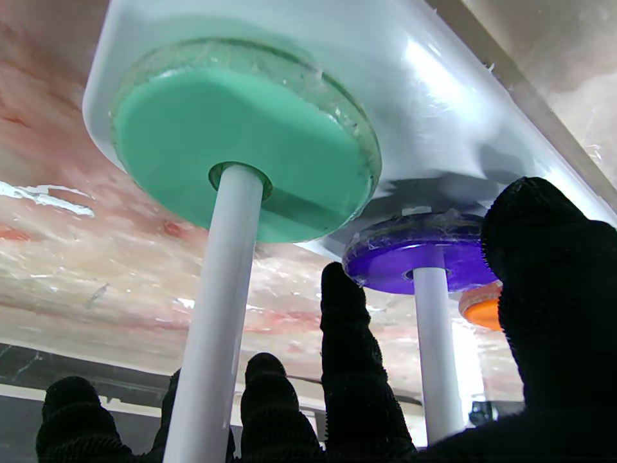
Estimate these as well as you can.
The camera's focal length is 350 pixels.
| the point at x=458, y=170 range from camera | 10.1 centimeters |
| closer to viewer the point at x=85, y=23 vs the point at x=138, y=431 | The point at x=85, y=23 |
| the point at x=137, y=238 camera distance | 17.1 centimeters |
| estimated depth of the point at x=340, y=108 | 7.9 centimeters |
| range to the point at x=261, y=292 | 23.7 centimeters |
| camera range to the point at x=65, y=442 | 8.9 centimeters |
